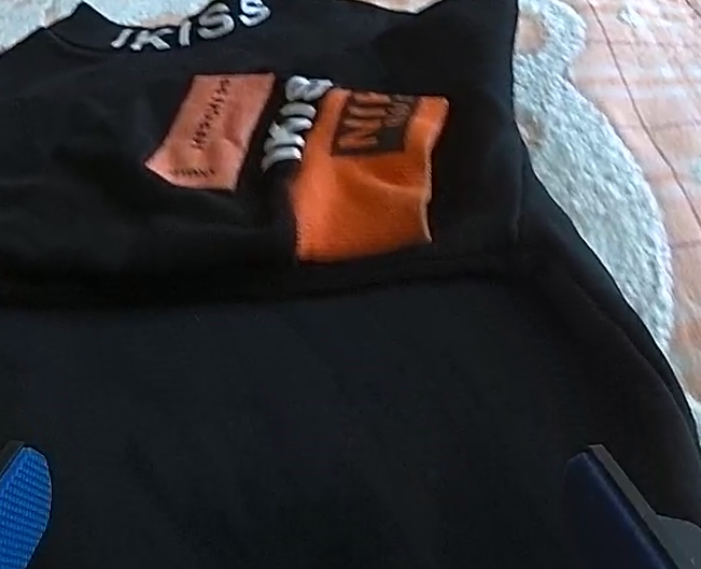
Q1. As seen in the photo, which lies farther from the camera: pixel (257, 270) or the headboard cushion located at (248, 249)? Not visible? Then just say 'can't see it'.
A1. can't see it

